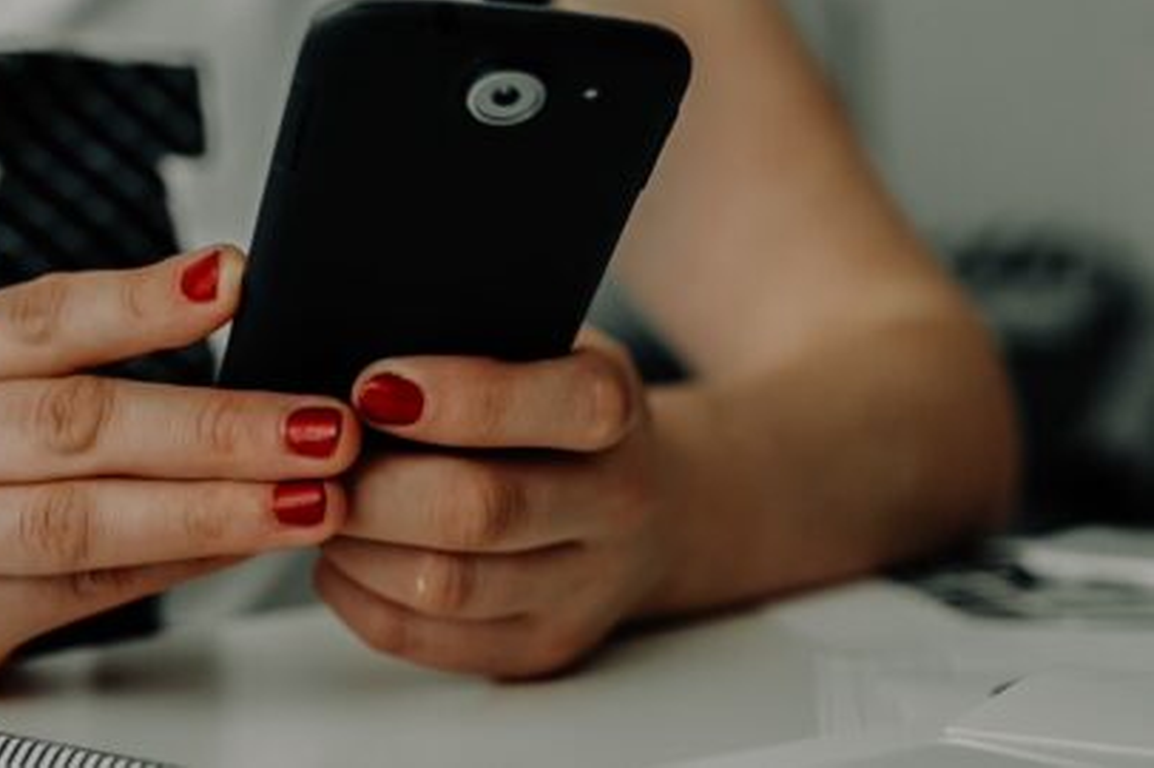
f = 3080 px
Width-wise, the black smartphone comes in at 0.075 metres.
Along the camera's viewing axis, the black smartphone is 0.558 metres out.
